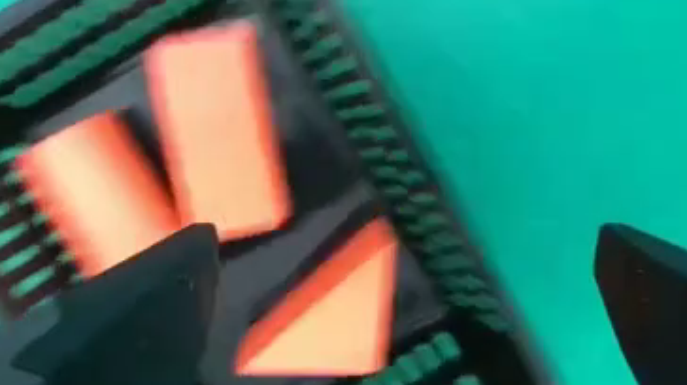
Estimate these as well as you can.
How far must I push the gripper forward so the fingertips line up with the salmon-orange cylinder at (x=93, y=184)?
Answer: 60 mm
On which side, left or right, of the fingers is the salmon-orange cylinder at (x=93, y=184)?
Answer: left
